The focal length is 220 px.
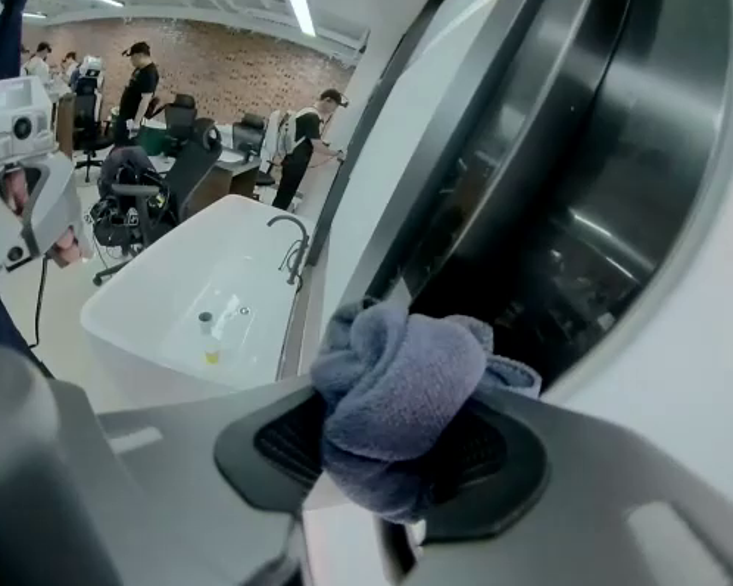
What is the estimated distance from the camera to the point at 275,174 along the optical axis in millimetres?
2585

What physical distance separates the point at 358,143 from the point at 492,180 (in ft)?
5.50

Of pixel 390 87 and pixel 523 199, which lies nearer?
pixel 523 199

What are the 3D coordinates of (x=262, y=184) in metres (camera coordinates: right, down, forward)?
(-1.338, -1.337, 2.476)

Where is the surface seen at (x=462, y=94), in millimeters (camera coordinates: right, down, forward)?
(67, -140, 112)

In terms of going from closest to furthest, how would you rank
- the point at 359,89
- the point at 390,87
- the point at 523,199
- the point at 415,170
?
the point at 523,199 → the point at 415,170 → the point at 390,87 → the point at 359,89

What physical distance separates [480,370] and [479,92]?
0.16 m

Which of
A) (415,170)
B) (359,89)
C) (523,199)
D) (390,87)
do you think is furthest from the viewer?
(359,89)

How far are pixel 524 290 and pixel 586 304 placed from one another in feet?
0.11

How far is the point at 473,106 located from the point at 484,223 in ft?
0.27

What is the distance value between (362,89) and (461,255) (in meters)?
2.70

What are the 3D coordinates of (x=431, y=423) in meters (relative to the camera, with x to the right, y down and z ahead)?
(0.024, 0.050, 0.077)

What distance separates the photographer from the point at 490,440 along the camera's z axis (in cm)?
6.5

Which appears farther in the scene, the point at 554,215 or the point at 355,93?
the point at 355,93

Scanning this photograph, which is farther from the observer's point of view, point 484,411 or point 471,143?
point 471,143

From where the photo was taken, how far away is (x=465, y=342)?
8.0cm

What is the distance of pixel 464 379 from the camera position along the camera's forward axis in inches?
3.02

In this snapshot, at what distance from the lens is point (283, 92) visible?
8.337 ft

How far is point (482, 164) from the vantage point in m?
0.10

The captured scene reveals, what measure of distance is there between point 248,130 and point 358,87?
4.676ft

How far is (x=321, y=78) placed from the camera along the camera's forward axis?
2467 mm

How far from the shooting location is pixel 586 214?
0.241 ft

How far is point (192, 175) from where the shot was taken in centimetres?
99.9
